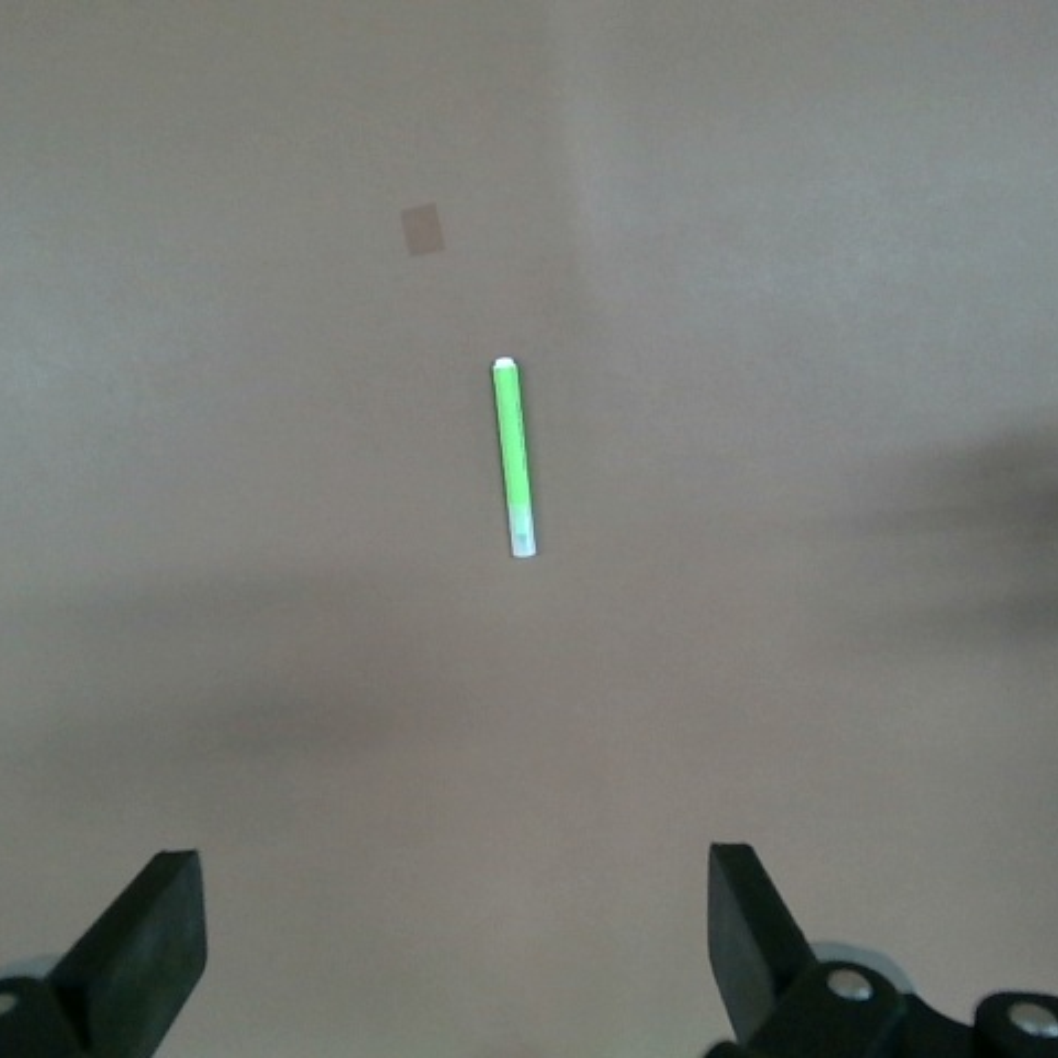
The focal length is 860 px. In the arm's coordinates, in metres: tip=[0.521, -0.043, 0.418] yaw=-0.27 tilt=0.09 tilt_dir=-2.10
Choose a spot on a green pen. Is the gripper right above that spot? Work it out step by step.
Green pen: pixel (503, 373)
Where the gripper would land: (512, 521)
Gap right in the picture: about -0.003 m
Gap up in the picture: about 0.098 m
Picture right, in the arm's axes = (cos(yaw), sin(yaw)) = (cos(-0.27), sin(-0.27)) = (0.964, -0.267)
Picture up, in the arm's axes = (-sin(yaw), cos(yaw)) = (0.267, 0.964)
Move = gap right * picture right + gap up * picture up = -0.003 * (0.964, -0.267) + 0.098 * (0.267, 0.964) = (0.023, 0.095) m
Target = tip + move = (0.521, -0.043) + (0.023, 0.095) = (0.544, 0.052) m
Length of the move = sqrt(0.023^2 + 0.095^2) = 0.098 m
Lined up (within 0.02 m)? 0.098 >= 0.02, so no
